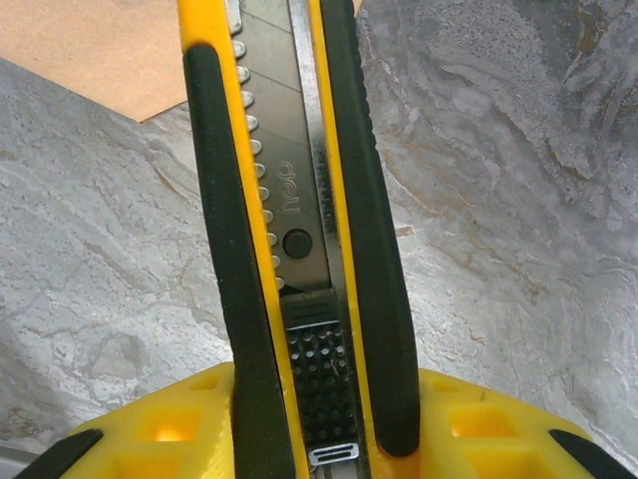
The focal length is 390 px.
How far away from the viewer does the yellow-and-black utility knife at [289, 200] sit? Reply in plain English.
Depth: 7.5 centimetres.

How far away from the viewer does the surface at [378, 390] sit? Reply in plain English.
Depth: 7.3 centimetres.

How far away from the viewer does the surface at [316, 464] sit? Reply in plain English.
Depth: 7.9 centimetres.

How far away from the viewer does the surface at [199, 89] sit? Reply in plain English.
Depth: 6.8 centimetres.

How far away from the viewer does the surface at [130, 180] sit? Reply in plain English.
Depth: 22.2 centimetres.

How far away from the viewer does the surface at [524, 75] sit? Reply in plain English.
Depth: 23.9 centimetres.

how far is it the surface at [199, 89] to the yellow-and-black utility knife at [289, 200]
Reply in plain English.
2.5 centimetres or so.

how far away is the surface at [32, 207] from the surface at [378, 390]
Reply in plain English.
About 23.2 centimetres apart.

